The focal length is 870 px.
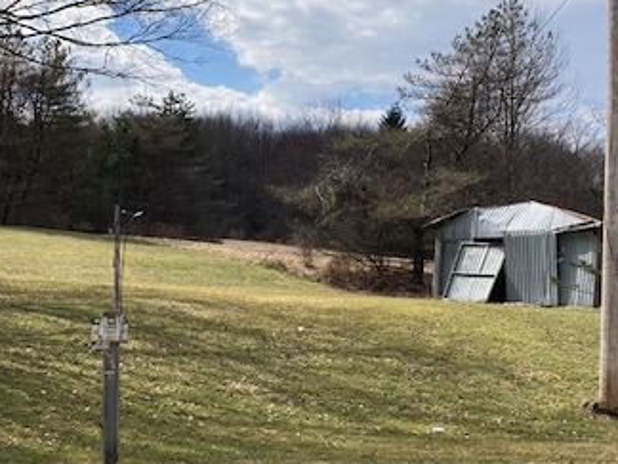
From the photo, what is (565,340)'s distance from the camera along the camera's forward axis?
16.0 m

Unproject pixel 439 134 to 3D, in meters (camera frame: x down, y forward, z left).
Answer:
(-4.58, 41.37, -6.10)

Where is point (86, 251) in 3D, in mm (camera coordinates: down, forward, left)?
(840, 37794, 9773)

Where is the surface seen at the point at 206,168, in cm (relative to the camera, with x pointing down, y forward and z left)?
(-478, 6578, 777)

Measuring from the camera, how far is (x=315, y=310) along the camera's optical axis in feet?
56.2

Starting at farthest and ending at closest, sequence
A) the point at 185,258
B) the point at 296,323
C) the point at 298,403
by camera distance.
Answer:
the point at 185,258, the point at 296,323, the point at 298,403

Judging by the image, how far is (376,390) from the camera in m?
11.7

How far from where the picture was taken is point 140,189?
6181 centimetres

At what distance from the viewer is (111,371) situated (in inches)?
249

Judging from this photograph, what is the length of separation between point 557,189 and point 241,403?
39904 mm

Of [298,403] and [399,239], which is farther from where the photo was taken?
[399,239]

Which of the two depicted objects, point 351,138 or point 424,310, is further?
point 351,138

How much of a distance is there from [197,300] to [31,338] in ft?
18.1

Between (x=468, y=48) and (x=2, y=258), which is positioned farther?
(x=468, y=48)

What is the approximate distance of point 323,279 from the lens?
37.9 m

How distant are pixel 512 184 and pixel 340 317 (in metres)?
28.1

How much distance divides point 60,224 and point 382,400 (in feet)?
159

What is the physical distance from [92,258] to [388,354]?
23.2m

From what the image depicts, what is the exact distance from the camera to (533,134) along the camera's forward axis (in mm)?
45075

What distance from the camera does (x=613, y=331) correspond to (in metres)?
11.7

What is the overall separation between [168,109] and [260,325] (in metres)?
49.4

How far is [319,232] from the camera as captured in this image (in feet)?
128

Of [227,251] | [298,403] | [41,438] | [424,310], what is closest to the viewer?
[41,438]
